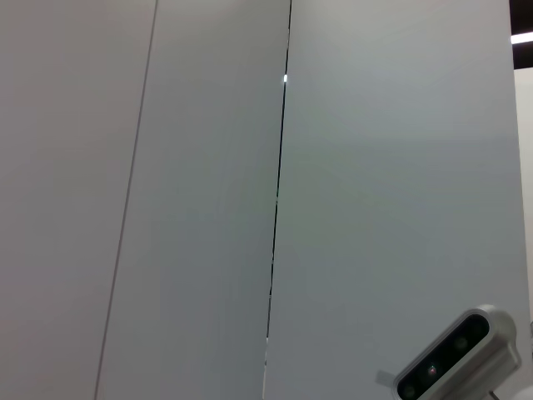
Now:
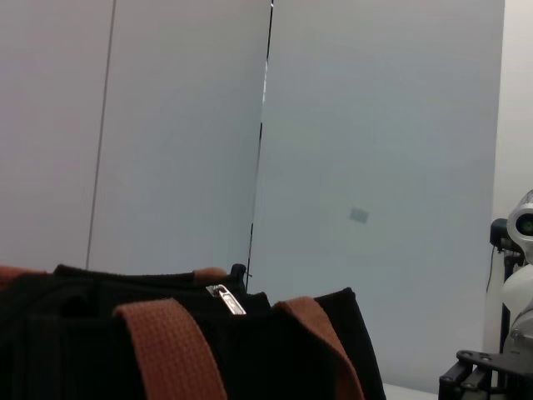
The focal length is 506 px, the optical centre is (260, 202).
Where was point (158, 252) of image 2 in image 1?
out of view
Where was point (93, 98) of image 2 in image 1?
[104, 271]
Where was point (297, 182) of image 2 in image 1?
[313, 338]
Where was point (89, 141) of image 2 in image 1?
[96, 320]
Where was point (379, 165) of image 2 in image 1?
[404, 321]
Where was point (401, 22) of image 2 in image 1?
[415, 172]
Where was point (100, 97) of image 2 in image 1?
[111, 269]
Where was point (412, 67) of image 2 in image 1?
[430, 218]
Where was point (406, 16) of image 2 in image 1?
[419, 167]
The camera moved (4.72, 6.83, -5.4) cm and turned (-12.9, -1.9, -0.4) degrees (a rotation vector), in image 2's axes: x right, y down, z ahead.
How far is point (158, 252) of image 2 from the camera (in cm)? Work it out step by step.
In image 1: out of view, so can't triangulate
Depth by eye ≈ 70.0 cm
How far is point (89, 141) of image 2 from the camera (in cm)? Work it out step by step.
In image 1: (96, 320)
Lens distortion: small
With the camera's turn undone = (96, 320) rotated by (12.9, 1.9, 0.4) degrees = (118, 202)
Disparity in y = 202 - 141 = 61 px
Pixels from centre = 202 - 202 = 0 px
Depth = (focal length * move down - pixels from centre * move ahead) / disparity = (506 * 6.83 - 0 * (-5.4)) / 61 = (3455.98 - 0) / 61 = 3455.98 / 61 = 56.7 cm
